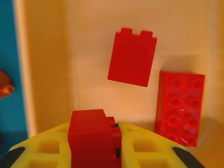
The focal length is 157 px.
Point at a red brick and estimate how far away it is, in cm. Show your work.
Location: (90, 136)
Edges: (68, 138), (121, 138)
Apparent size = 121 - 68 = 53 px
Real size ≈ 2.3 cm
Distance = focal length * real size / apparent size = 157 * 2.3 / 53 = 6.8 cm
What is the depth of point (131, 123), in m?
0.159
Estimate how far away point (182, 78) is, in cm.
13.0
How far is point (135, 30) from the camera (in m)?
0.151
